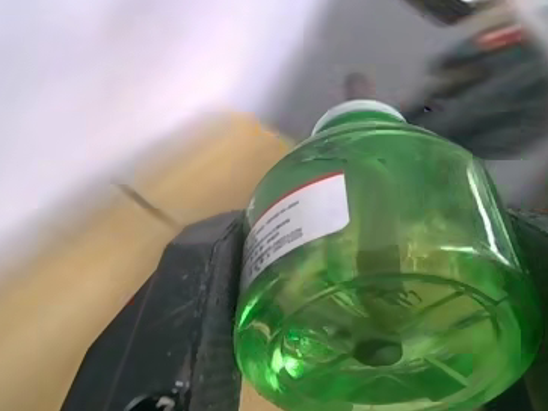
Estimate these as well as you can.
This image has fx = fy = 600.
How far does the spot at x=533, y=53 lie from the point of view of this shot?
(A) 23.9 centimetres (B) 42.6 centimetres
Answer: A
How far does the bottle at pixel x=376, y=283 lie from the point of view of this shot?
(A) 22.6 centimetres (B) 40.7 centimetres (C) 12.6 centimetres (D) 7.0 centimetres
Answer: D
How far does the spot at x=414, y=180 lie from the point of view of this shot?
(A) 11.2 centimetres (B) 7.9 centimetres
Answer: B
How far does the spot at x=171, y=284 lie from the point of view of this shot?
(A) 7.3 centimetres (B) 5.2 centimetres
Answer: A
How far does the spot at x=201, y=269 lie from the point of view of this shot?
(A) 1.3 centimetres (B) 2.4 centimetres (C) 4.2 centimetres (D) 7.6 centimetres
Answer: D
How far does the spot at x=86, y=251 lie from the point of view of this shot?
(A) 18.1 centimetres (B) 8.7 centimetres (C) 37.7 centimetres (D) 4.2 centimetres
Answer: C
